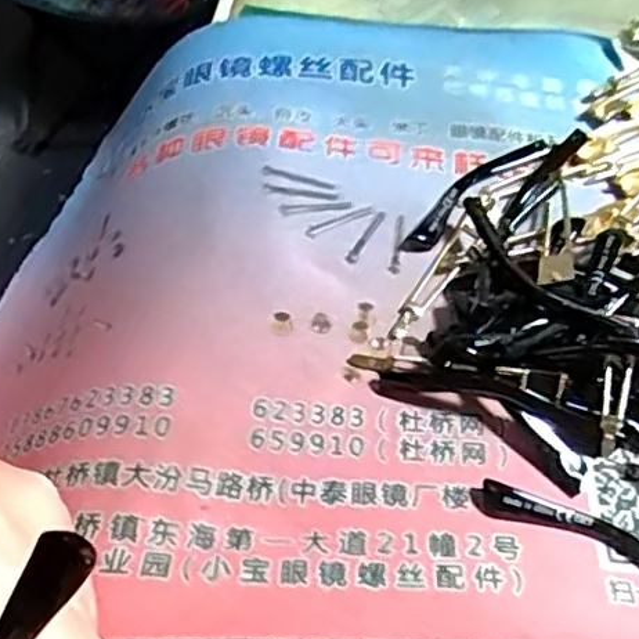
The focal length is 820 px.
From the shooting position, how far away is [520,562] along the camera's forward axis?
221mm

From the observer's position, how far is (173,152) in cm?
30.6

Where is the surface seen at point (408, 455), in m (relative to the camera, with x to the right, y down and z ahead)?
(0.026, 0.040, 0.241)

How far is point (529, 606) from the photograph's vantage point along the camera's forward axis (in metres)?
0.21

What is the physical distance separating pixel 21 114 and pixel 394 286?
49.08 inches

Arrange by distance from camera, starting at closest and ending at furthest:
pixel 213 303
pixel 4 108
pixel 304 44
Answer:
pixel 213 303 < pixel 304 44 < pixel 4 108

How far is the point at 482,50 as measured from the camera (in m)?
0.34

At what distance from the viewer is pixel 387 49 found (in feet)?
1.09

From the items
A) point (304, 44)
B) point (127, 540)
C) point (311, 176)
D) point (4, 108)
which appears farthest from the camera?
point (4, 108)

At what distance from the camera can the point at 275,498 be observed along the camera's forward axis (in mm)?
231

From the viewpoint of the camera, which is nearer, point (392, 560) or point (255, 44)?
point (392, 560)

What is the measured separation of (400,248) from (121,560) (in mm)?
136

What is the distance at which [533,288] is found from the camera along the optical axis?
0.26 metres

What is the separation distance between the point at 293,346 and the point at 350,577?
0.08 metres

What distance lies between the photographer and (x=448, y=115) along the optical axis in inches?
12.47

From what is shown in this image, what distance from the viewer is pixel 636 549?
226 millimetres

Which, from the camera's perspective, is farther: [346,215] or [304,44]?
[304,44]

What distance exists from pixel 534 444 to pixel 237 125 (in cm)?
15.7

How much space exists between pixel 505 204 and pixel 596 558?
0.13 metres

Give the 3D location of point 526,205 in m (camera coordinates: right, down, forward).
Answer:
(0.073, -0.040, 0.294)

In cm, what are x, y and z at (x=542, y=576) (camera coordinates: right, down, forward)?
(6.0, 6.9, 21.8)

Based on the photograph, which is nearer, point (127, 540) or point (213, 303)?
point (127, 540)

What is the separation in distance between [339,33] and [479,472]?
0.19 meters
